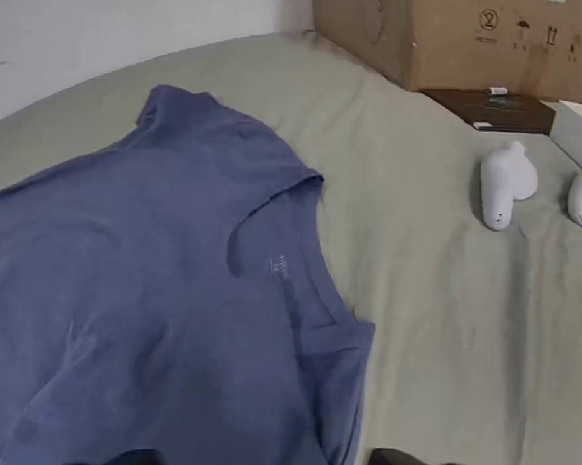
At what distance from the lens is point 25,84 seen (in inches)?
33.25

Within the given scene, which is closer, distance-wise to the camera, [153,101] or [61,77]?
[153,101]

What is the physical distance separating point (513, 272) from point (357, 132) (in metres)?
0.251

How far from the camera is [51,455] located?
0.165 meters

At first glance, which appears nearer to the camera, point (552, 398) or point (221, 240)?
point (552, 398)

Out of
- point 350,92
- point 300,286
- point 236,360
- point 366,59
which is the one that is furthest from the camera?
point 366,59

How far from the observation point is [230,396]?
0.192 m

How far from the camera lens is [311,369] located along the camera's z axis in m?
0.206

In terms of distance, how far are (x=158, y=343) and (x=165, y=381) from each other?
31 millimetres

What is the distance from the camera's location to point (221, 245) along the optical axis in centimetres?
29.5

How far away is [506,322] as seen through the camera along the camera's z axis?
0.227 m

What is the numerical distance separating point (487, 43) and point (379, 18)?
0.643ft

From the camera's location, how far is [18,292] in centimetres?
27.1

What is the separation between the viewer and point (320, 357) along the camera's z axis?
0.211 m

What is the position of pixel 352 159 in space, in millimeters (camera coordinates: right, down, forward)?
(68, -81, 385)

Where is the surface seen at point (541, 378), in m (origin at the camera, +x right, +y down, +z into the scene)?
(0.177, 0.090, 0.192)

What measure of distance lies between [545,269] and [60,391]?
40.4 centimetres

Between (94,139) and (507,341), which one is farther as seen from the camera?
(94,139)

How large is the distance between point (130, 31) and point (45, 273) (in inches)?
35.04

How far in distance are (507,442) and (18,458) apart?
327 mm

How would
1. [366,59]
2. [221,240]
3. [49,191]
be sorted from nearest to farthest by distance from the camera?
1. [221,240]
2. [49,191]
3. [366,59]

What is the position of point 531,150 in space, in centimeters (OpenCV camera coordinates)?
(32.4, -12.7, 41.0)

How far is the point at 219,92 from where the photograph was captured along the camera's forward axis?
581mm
